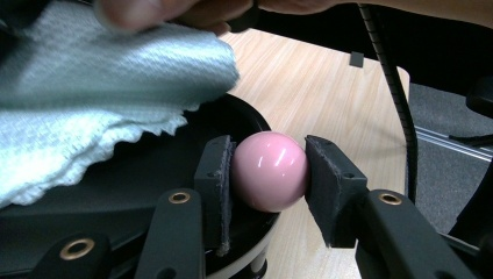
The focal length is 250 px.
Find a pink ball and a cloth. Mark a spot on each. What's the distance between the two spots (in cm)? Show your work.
Pink ball: pixel (269, 164), depth ≈ 8.9 cm
Cloth: pixel (100, 85), depth ≈ 9.0 cm
Gap in the image plane ≈ 6.6 cm
Depth gap = 9.0 − 8.9 = 0.1 cm
Total distance = √(gap in the image plane² + depth gap²) = √(6.6² + 0.1²) = 6.6 cm
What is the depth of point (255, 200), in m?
0.090
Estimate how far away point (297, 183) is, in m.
0.090
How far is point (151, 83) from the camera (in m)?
0.096
